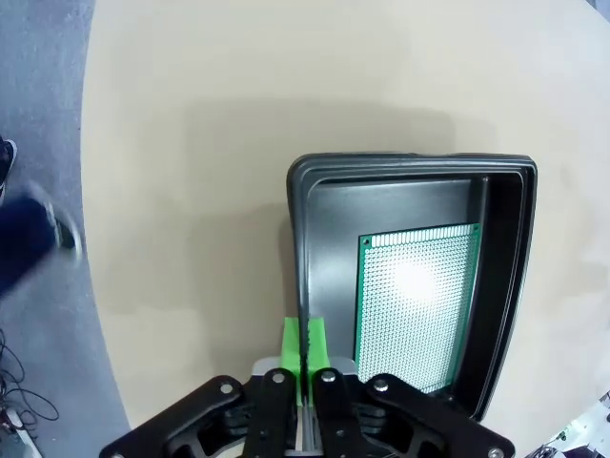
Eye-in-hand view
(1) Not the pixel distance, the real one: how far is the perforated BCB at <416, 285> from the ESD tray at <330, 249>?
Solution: 5.3 cm
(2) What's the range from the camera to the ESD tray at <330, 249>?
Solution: 14.9 cm
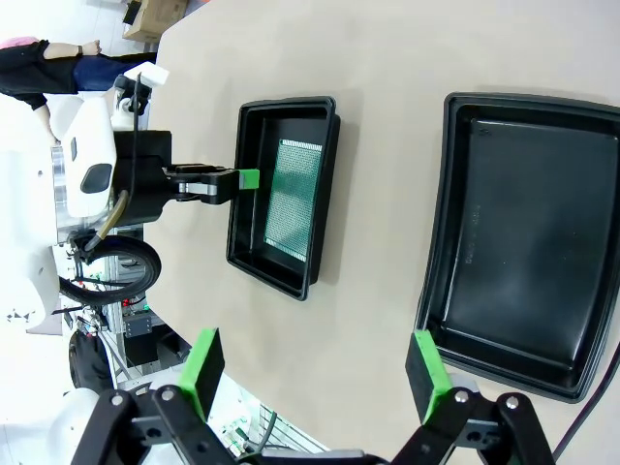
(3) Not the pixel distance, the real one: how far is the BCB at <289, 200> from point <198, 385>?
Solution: 28.6 cm
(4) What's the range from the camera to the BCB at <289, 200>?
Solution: 36.9 cm
